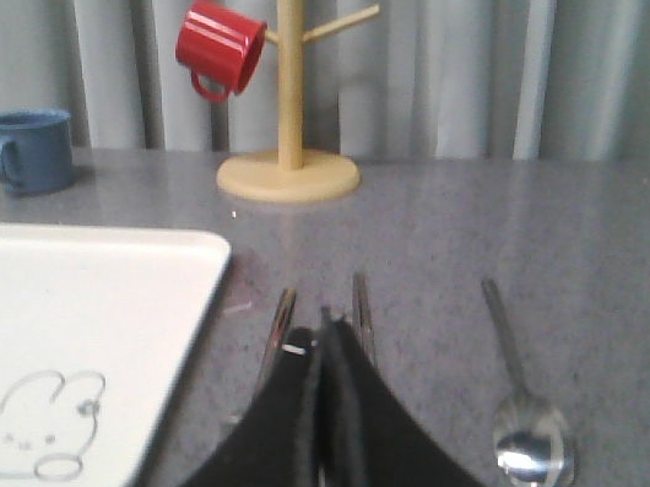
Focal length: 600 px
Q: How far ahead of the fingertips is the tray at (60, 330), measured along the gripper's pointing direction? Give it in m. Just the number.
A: 0.214
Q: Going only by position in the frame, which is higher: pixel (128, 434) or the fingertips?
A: the fingertips
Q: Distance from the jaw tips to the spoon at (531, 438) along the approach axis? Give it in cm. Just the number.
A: 12.6
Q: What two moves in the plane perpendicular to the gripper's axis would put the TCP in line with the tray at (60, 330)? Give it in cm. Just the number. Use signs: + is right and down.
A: (-15.4, 12.5)
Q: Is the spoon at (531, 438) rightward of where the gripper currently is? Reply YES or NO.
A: YES
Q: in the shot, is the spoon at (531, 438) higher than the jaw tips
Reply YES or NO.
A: NO
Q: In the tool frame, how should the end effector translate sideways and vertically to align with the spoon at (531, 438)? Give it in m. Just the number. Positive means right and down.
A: (0.097, 0.126)
